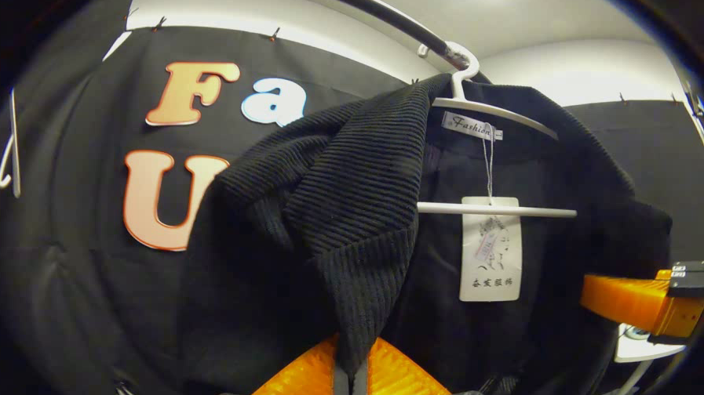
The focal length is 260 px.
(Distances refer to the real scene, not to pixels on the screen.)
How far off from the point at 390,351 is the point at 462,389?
114 millimetres

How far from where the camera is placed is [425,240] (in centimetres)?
16.2

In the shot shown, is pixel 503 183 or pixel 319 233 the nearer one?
pixel 319 233

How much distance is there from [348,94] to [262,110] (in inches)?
13.99

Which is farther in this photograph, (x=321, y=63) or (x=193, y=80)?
(x=321, y=63)

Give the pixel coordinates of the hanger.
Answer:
(495, 110)

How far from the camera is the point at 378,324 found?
3.86 inches

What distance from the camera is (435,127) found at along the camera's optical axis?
0.177 meters

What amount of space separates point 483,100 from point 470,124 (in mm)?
37

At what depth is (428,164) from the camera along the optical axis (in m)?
0.172

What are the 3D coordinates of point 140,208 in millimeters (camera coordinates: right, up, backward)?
(-557, -16, -490)

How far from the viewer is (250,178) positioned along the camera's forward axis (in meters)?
0.114

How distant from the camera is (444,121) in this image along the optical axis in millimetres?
177

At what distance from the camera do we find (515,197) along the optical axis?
6.42 inches

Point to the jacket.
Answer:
(352, 223)

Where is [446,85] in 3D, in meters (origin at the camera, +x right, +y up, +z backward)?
(0.076, 0.104, -0.174)

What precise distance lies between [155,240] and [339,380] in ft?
2.185

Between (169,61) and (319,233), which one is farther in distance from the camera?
(169,61)

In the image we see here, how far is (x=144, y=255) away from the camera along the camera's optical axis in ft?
1.581
